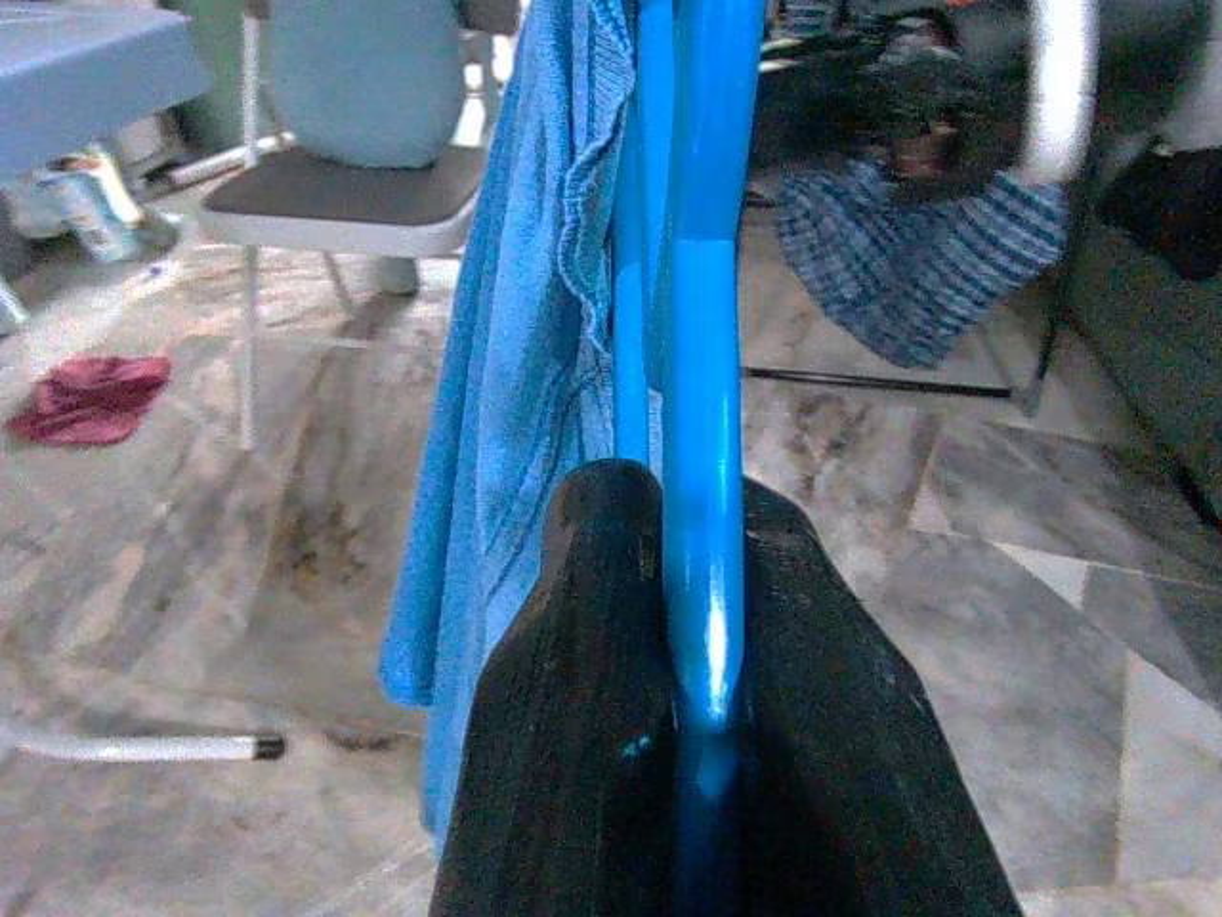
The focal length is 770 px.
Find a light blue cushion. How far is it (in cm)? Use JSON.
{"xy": [367, 71], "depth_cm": 101.8}
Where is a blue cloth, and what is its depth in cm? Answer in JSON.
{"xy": [524, 390], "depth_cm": 15.8}
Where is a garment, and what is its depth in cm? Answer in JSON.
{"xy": [90, 402], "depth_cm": 116.8}
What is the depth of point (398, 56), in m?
1.012
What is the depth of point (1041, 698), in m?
0.937
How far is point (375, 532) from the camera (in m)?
1.038
